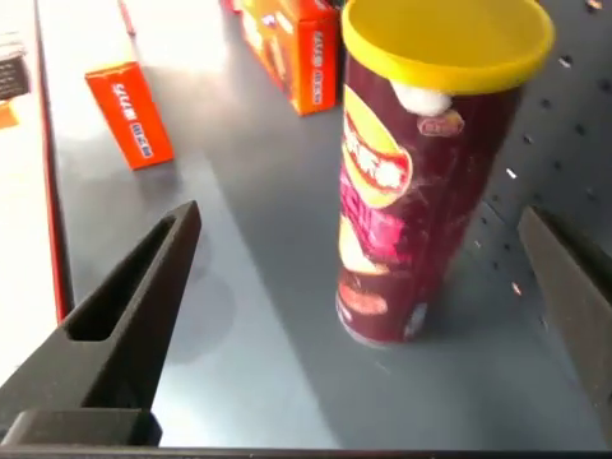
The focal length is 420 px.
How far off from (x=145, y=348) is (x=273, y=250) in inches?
9.82

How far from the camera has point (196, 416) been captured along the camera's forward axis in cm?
26.5

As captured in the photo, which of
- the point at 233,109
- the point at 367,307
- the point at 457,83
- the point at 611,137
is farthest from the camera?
the point at 233,109

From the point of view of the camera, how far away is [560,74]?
18.7 centimetres

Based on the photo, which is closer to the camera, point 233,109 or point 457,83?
point 457,83

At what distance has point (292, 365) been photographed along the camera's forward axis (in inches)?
11.11

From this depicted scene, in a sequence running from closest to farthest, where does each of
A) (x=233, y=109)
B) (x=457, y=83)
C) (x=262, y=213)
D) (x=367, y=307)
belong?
(x=457, y=83)
(x=367, y=307)
(x=262, y=213)
(x=233, y=109)

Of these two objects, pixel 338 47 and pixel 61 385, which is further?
pixel 338 47

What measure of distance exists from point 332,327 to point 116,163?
0.262 metres

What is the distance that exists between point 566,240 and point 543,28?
83 millimetres

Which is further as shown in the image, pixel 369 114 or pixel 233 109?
pixel 233 109

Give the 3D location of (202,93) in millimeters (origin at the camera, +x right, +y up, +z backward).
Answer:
(-113, 149, -467)

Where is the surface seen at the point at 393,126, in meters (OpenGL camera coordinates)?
(0.032, 0.037, -0.150)

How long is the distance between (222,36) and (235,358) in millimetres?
423

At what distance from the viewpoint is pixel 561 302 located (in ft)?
0.318

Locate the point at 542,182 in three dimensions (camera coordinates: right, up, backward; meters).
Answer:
(0.132, 0.026, -0.223)

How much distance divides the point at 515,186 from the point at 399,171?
4.77 inches

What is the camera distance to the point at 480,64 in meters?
0.127

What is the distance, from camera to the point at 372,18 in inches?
5.84

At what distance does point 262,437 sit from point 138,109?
264 millimetres

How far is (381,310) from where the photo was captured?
24.2cm

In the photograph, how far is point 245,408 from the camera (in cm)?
26.7

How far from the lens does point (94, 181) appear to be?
0.393m
